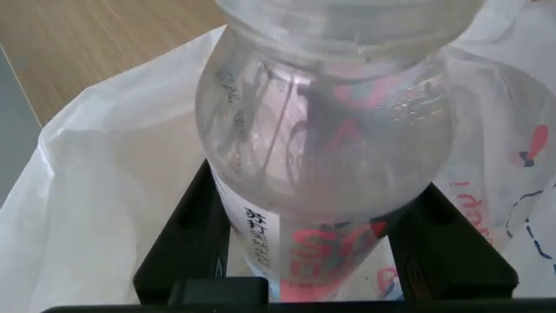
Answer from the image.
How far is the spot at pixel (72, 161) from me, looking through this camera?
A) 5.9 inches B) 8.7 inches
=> A)
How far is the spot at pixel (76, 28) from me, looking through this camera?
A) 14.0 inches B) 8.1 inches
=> A)
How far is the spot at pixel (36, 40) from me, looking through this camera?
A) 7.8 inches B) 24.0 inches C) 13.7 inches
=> C)
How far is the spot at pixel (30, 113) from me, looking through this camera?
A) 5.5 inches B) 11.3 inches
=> B)
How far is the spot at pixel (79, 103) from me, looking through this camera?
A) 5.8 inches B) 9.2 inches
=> A)
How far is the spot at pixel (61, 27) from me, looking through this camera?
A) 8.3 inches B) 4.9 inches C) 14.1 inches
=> C)
